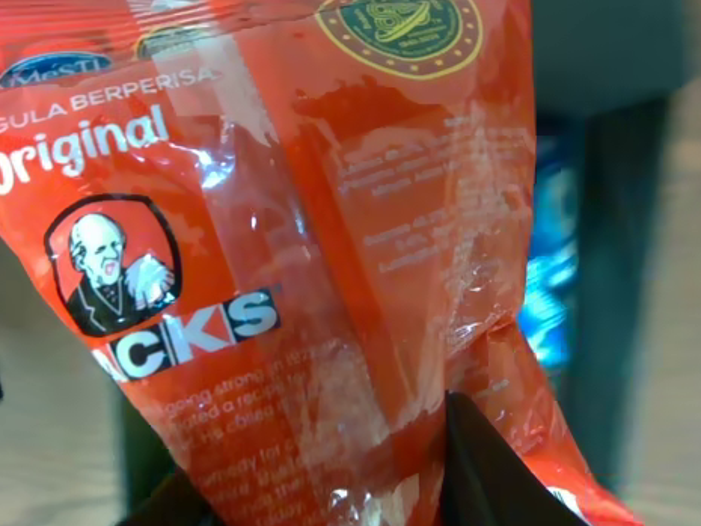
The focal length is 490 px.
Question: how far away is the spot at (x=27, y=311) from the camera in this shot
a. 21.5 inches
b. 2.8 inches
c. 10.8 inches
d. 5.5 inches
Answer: c.

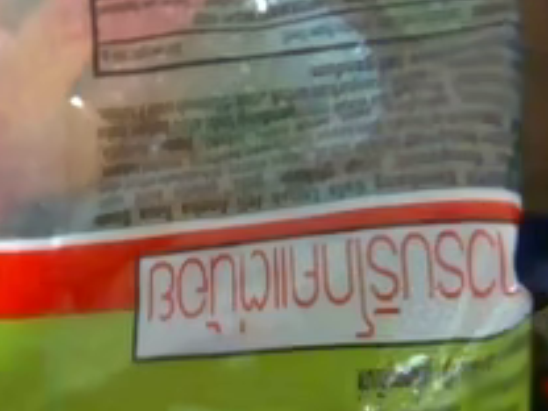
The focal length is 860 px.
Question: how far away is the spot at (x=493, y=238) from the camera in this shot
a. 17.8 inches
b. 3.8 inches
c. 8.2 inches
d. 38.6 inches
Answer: b.

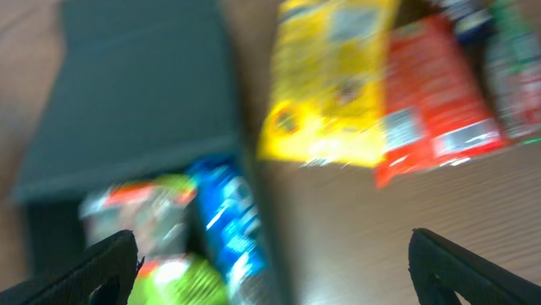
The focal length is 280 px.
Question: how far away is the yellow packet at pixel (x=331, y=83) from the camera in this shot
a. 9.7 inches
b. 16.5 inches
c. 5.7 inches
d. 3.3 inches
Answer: a.

